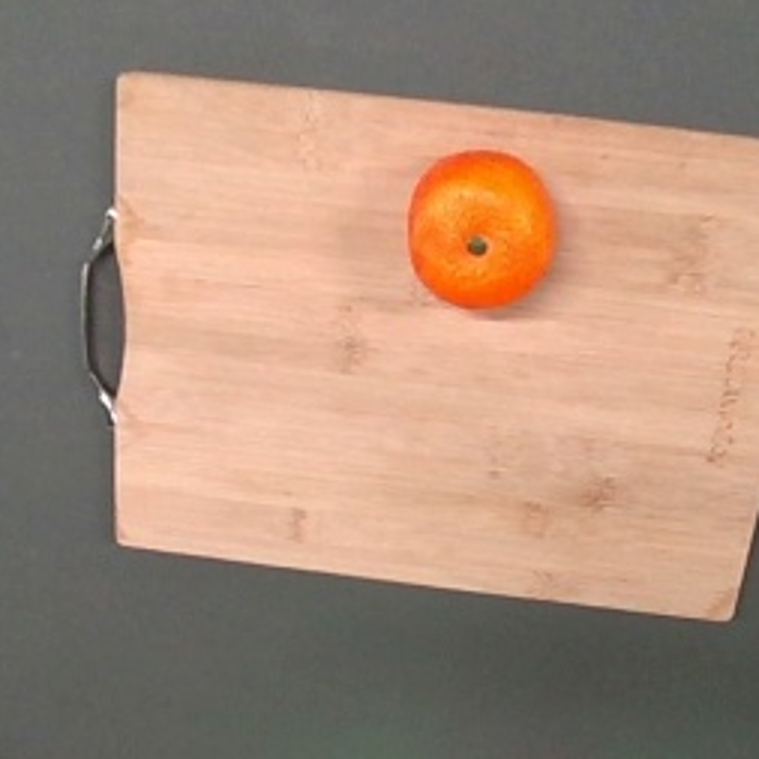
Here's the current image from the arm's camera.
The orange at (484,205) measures six centimetres across.
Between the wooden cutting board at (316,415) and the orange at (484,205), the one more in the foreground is the orange.
